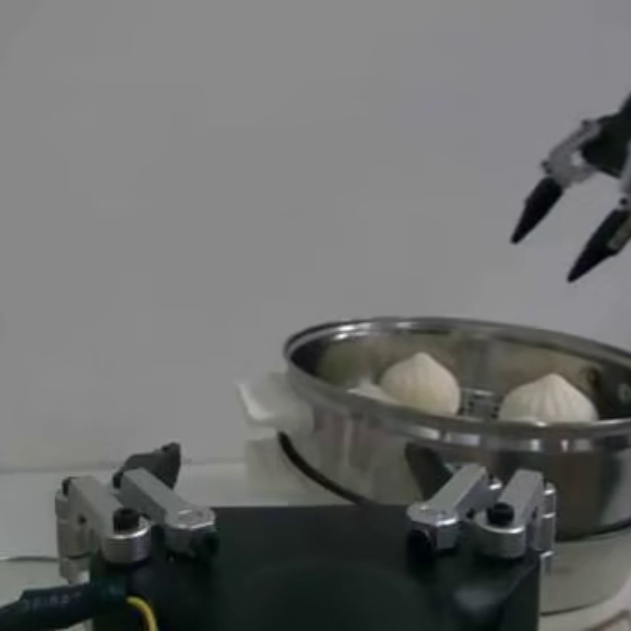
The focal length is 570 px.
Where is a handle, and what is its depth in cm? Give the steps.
Pixel: (278, 412)
Opposite edges: (242, 403), (307, 403)
Apparent size = 307 - 242 = 65 px
Physical size ≈ 4.9 cm
Distance from the camera = focal length * physical size / apparent size = 570 * 4.9 / 65 = 43.0 cm
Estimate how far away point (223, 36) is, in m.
0.625
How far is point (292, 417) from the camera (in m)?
0.392
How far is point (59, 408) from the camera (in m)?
0.700
